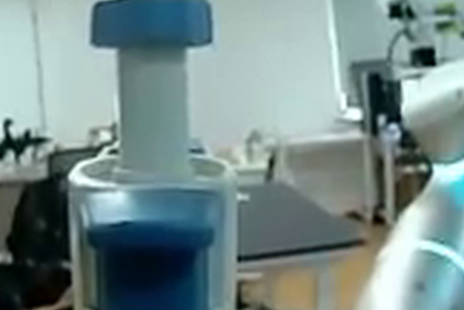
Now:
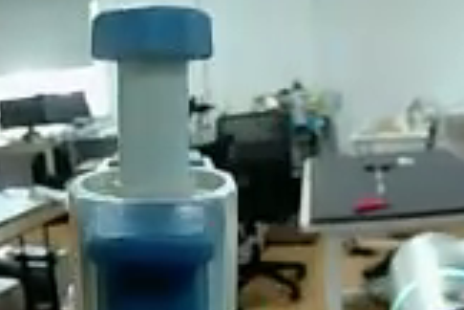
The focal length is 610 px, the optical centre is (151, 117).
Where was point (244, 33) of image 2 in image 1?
[81, 63]
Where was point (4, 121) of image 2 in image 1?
out of view
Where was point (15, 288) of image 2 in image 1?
out of view
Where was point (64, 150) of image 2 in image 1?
out of view
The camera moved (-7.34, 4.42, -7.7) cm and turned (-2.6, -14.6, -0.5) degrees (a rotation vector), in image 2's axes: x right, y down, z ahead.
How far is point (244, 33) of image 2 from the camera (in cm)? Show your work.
Match in image 1: (81, 63)
Lens distortion: small
Corrected for the turn = (81, 63) rotated by (2.6, 14.6, 0.5) degrees = (238, 35)
Parallax in x = 238 - 244 = -6 px, too small to triangulate
Depth ≈ 528.3 cm
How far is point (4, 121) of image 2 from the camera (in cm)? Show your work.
Match in image 1: out of view, so can't triangulate
Depth ≈ 614.2 cm
